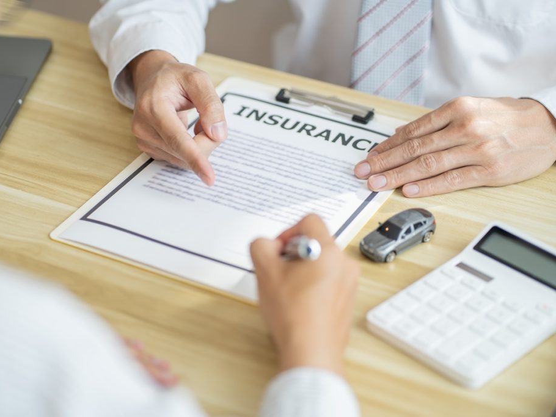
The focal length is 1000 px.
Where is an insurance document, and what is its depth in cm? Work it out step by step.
Position in the image: (241, 193)
Opposite edges: (54, 238), (399, 123)
Size in pixels = sqrt((399 - 54)**2 + (238 - 123)**2) = 364 px
Physical size ~ 32.7 cm
Depth = focal length * physical size / size in pixels = 1000 * 32.7 / 364 = 89.8 cm
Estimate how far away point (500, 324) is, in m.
0.760
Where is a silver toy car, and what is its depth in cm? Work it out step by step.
Position in the image: (399, 234)
Opposite edges: (363, 254), (434, 216)
Size in pixels = sqrt((434 - 363)**2 + (254 - 216)**2) = 81 px
Physical size ~ 6.8 cm
Depth = focal length * physical size / size in pixels = 1000 * 6.8 / 81 = 84.0 cm
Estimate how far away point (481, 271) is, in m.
0.805
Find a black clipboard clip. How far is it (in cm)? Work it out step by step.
Position in the image: (327, 104)
Opposite edges: (278, 93), (373, 115)
Size in pixels = sqrt((373 - 278)**2 + (115 - 93)**2) = 98 px
Physical size ~ 10.0 cm
Depth = focal length * physical size / size in pixels = 1000 * 10.0 / 98 = 102.0 cm
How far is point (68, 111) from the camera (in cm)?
102.6
